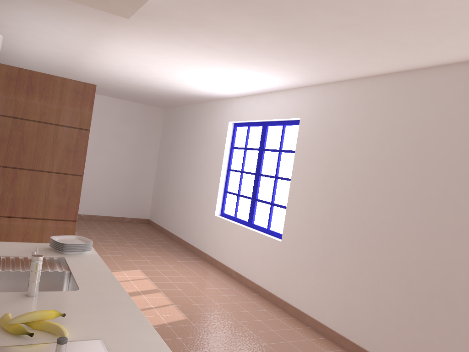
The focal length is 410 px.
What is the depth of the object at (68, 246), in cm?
254.9
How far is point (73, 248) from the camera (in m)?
2.540
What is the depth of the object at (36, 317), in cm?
144.0
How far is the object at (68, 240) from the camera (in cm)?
254.9
